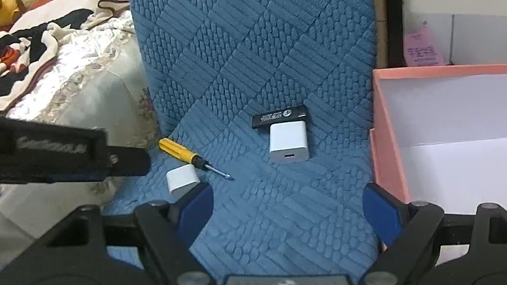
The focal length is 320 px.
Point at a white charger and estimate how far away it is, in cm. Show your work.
Pixel: (286, 138)
Edges: (286, 122), (290, 162)
Span in the image = √((290 − 286)² + (162 − 122)²) = 40 px
Physical span ≈ 5.4 cm
Distance from the camera = focal length × physical span / span in the image = 320 × 5.4 / 40 = 43.2 cm
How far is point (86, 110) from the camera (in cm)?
39.2
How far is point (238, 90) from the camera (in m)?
0.436
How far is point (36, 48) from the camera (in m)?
0.560
